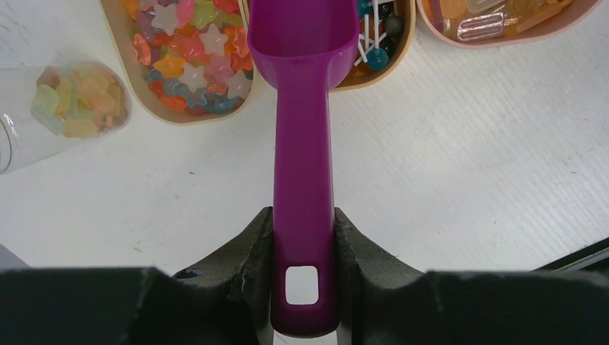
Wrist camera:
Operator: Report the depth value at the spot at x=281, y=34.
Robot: Approximately 151 mm
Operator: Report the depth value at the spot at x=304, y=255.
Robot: Approximately 104 mm
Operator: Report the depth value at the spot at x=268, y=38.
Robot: Approximately 150 mm
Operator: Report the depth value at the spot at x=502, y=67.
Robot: Approximately 221 mm
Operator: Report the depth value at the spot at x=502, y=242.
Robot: Approximately 276 mm
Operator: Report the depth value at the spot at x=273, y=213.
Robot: Approximately 111 mm
